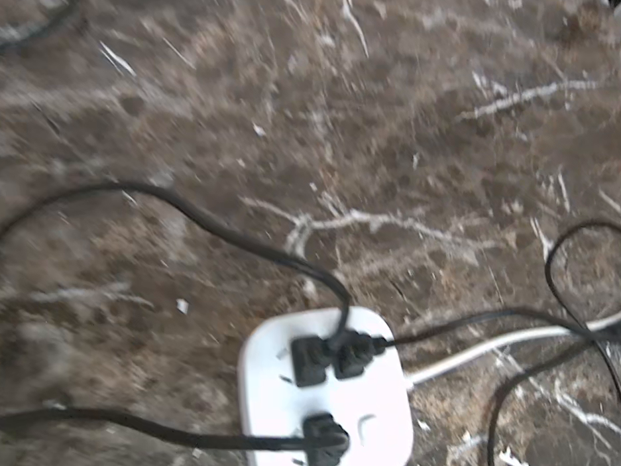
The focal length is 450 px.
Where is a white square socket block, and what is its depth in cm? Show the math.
Location: (368, 402)
Edges: (242, 418), (408, 391)
Size in the image = sqrt((408 - 242)^2 + (418 - 391)^2) = 168 px
Actual size: about 10.2 cm
Distance from the camera = focal length * actual size / size in the image = 450 * 10.2 / 168 = 27.3 cm
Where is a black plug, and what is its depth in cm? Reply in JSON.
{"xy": [319, 424], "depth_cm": 24.7}
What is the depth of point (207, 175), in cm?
30.8
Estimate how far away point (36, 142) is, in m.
0.272
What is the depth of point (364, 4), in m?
0.430
